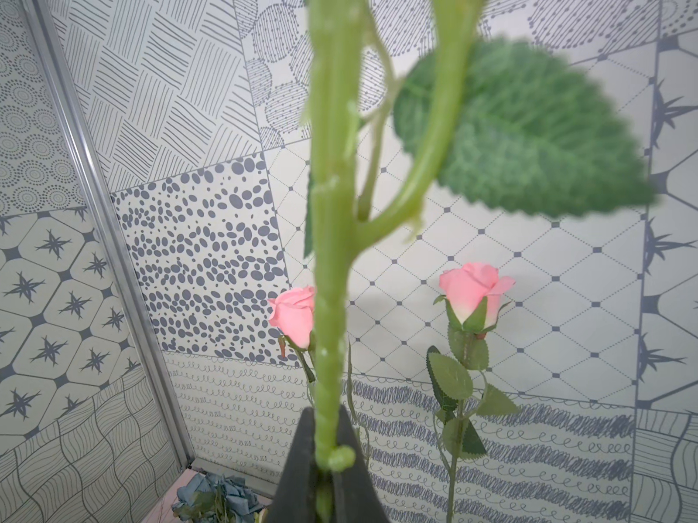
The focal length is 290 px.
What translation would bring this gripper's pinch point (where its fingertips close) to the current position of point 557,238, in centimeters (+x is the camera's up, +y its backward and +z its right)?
(7.2, -24.0, 22.8)

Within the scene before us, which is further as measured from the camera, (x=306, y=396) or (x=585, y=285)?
(x=306, y=396)

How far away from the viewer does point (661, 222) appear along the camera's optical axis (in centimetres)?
30.7

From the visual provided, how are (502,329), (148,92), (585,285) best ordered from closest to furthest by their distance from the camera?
1. (585,285)
2. (502,329)
3. (148,92)

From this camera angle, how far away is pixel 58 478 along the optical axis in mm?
468

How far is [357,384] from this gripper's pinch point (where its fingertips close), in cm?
40.0

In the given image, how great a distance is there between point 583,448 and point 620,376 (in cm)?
9.9

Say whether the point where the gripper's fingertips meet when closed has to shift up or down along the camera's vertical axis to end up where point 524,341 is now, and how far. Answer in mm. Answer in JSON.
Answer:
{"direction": "down", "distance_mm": 40}

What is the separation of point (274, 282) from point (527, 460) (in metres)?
0.416

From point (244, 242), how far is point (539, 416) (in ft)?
1.525

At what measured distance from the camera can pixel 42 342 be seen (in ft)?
1.489

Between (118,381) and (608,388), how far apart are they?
80.4cm

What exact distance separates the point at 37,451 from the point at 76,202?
1.348 feet

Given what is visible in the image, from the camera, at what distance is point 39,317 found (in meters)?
0.452

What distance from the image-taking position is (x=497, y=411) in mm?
282

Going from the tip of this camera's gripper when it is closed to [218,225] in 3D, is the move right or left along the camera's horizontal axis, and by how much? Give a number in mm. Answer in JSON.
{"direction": "left", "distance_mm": 216}

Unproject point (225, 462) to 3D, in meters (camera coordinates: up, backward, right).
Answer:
(-0.437, -0.662, -0.290)

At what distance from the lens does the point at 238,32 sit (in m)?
0.377

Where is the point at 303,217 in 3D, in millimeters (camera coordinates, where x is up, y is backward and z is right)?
(61, -425, -69)

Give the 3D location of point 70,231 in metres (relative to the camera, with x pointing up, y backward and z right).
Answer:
(0.053, -0.500, -0.529)

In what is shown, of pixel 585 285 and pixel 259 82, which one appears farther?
pixel 259 82

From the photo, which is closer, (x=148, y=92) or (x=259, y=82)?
(x=259, y=82)

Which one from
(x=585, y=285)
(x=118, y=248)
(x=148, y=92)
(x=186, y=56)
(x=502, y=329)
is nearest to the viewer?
(x=585, y=285)

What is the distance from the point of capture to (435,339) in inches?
16.14

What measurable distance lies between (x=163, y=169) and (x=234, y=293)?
241 mm

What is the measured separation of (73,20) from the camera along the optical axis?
45.1 cm

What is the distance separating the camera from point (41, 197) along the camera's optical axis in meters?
0.459
